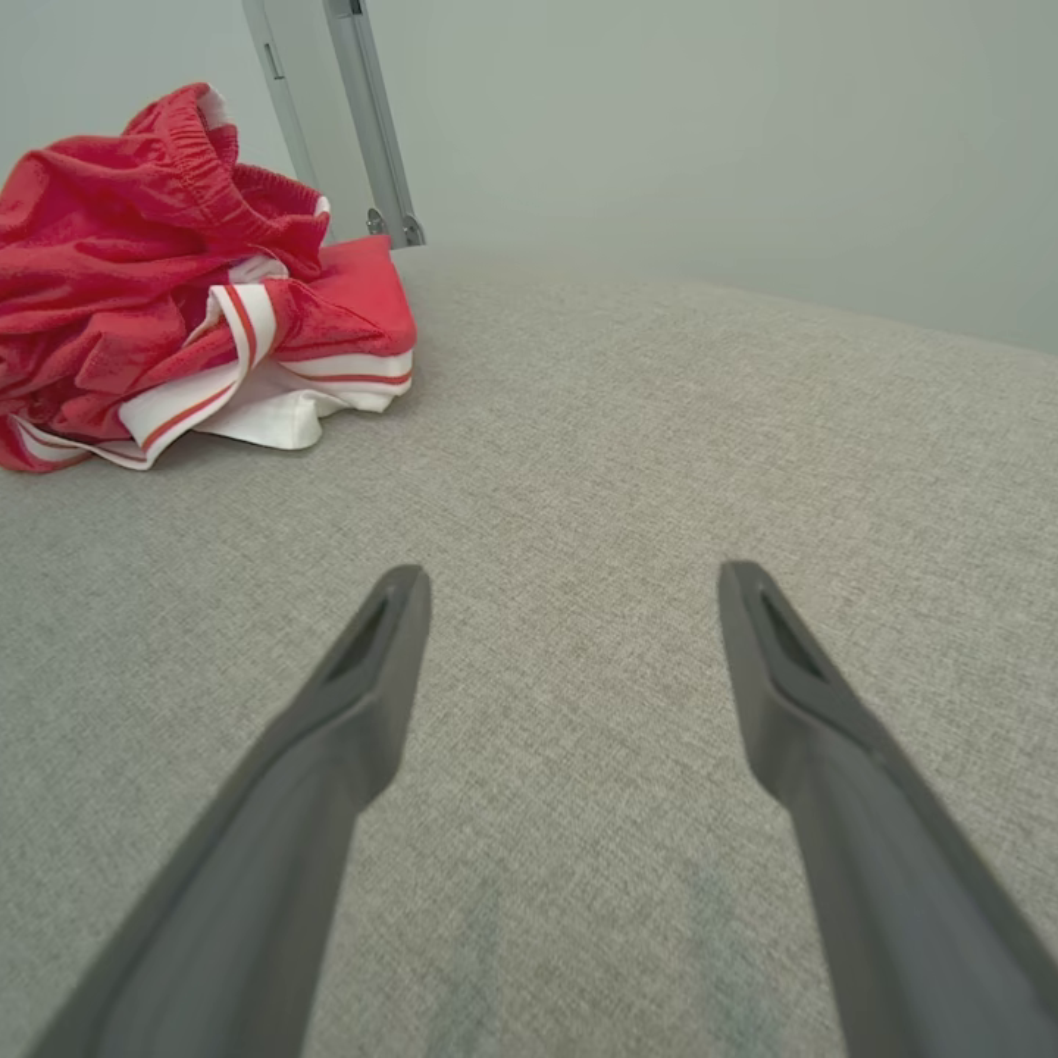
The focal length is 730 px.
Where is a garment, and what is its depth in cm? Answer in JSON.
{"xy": [144, 313], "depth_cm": 30.3}
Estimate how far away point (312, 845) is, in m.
0.068
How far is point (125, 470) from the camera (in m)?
0.327
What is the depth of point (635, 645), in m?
0.207
